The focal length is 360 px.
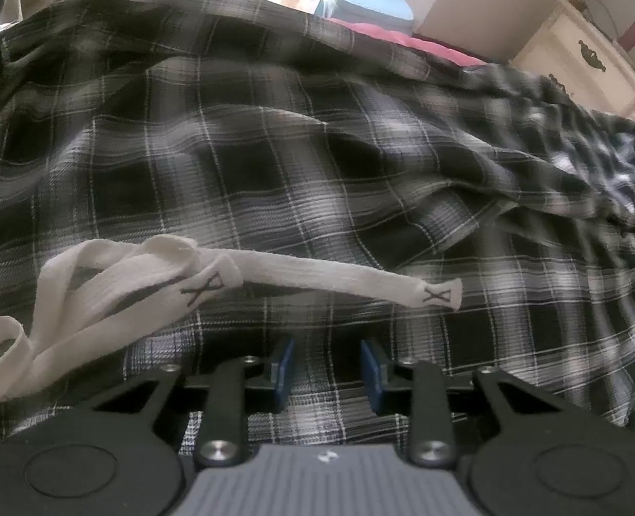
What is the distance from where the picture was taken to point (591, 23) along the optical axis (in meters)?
0.86

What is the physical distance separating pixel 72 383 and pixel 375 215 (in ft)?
0.52

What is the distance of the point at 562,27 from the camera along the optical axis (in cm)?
91.5

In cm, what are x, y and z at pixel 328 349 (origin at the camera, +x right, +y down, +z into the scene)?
(0.5, 4.0, 15.7)

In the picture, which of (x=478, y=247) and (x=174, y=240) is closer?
(x=174, y=240)

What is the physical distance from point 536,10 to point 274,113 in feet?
5.02

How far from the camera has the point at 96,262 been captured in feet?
0.42

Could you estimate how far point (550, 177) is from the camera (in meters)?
0.22

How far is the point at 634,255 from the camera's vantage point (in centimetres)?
26.4

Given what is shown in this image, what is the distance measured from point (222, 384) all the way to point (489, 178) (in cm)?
18.9

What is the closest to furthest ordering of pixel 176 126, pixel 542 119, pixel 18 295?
pixel 18 295
pixel 176 126
pixel 542 119

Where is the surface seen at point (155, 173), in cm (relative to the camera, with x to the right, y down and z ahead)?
(-7.5, -3.9, 15.4)

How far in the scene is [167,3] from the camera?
0.17 meters

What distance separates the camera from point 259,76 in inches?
7.72

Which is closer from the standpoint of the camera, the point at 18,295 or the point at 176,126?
the point at 18,295

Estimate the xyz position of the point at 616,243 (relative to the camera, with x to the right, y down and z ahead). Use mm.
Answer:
(277, -11, 254)

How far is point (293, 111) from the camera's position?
18.8 cm

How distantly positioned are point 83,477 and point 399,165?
0.19 m

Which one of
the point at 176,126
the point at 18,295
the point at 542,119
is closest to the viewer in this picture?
the point at 18,295

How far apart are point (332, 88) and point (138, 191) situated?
0.13 meters

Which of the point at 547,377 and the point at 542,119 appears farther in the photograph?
the point at 542,119

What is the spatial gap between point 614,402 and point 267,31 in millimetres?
359

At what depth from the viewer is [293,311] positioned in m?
0.15
